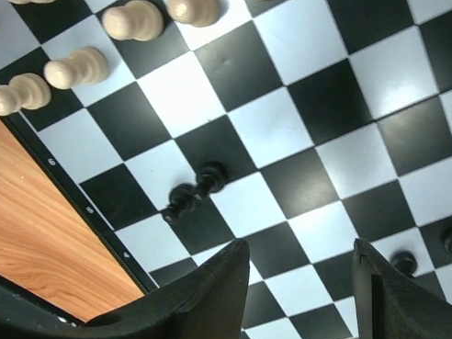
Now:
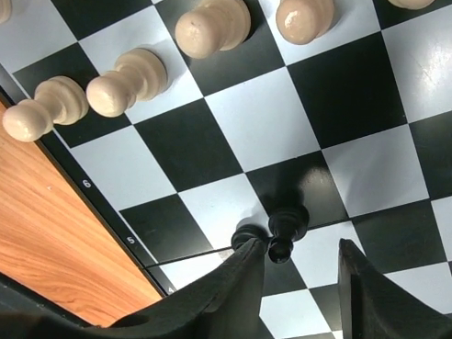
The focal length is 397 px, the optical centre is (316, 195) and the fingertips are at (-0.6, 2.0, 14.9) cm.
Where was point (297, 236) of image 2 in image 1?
[217, 186]
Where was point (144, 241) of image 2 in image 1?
[101, 209]
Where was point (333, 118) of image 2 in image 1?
[231, 88]
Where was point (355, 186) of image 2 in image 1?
[258, 141]
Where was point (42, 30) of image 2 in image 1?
[14, 38]
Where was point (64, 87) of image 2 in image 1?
[31, 79]
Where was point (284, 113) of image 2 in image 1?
[196, 88]
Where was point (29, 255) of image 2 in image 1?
[6, 244]
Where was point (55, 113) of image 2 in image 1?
[24, 97]
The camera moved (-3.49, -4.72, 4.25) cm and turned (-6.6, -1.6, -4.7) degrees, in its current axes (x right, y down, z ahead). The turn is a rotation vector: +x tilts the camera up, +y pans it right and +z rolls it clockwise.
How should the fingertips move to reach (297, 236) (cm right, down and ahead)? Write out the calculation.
In image 1: (217, 186)
Lens distortion: small
Corrected for the turn = (217, 186) rotated by (6.6, 1.6, 4.7) degrees = (231, 132)
Disparity in y = 132 - 236 = -104 px
Pixels from centre = 132 - 195 = -63 px
Depth = (focal length × move down - pixels from centre × move ahead) / disparity = (397 × (-4.72) - (-63) × 4.25) / (-104) = (-1873.84 - (-267.75)) / (-104) = -1606.09 / (-104) = 15.4 cm
Right of the camera = (x - centre x) × depth / focal length = (297 - 316) × 15.4 / 397 = -0.7 cm
Down from the camera = (y - centre y) × depth / focal length = (236 - 195) × 15.4 / 397 = 1.6 cm
From the fingertips = (right, down, depth) - fingertips = (-0.7, 1.6, 15.4) - (-0.6, 2.0, 14.9) = (-0.1, -0.4, 0.5) cm
Between the fingers? maybe
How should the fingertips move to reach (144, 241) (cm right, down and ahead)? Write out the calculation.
In image 1: (101, 209)
Lens distortion: small
Corrected for the turn = (101, 209) rotated by (6.6, 1.6, 4.7) degrees = (116, 146)
Disparity in y = 146 - 241 = -95 px
Pixels from centre = 146 - 195 = -49 px
Depth = (focal length × move down - pixels from centre × move ahead) / disparity = (397 × (-4.72) - (-49) × 4.25) / (-95) = (-1873.84 - (-208.25)) / (-95) = -1665.59 / (-95) = 17.5 cm
Right of the camera = (x - centre x) × depth / focal length = (144 - 316) × 17.5 / 397 = -7.6 cm
Down from the camera = (y - centre y) × depth / focal length = (241 - 195) × 17.5 / 397 = 2.0 cm
From the fingertips = (right, down, depth) - fingertips = (-7.6, 2.0, 17.5) - (-0.6, 2.0, 14.9) = (-7.0, 0.0, 2.6) cm
Between the fingers? no
